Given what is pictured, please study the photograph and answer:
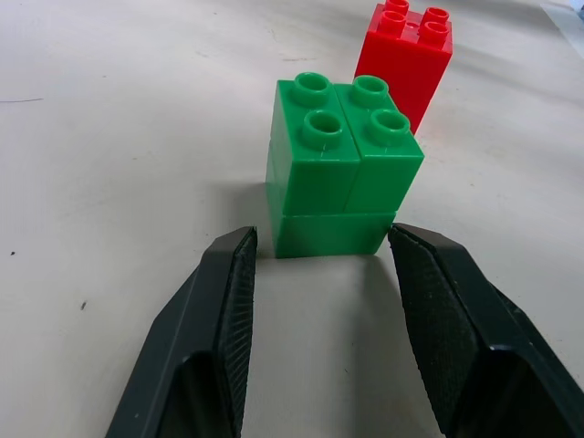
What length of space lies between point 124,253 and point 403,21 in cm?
11.4

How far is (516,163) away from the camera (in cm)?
14.7

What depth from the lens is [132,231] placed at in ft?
0.336

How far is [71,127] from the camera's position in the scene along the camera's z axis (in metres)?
0.128

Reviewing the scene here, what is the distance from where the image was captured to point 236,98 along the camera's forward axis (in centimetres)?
15.1

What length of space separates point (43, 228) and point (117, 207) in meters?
0.020

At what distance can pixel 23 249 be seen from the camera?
9.4 centimetres

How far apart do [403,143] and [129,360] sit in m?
0.080

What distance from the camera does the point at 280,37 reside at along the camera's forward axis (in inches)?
7.64

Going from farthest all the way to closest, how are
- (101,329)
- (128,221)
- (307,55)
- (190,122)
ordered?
(307,55) > (190,122) > (128,221) > (101,329)

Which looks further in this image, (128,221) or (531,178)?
(531,178)

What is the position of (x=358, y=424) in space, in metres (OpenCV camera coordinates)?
(0.014, 0.044, 0.075)

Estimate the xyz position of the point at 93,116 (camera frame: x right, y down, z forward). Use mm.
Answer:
(-74, -39, 134)

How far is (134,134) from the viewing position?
0.129m

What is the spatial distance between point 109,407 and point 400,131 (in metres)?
0.086

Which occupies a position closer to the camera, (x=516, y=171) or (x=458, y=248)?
(x=458, y=248)

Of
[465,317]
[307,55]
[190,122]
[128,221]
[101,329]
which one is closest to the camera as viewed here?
[465,317]

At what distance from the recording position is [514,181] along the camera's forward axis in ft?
0.456

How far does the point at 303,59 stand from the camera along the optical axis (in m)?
0.181

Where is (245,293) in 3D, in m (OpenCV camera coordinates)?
(-0.011, 0.018, 0.086)

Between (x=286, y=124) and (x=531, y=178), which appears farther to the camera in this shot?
(x=531, y=178)

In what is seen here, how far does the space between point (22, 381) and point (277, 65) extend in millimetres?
156
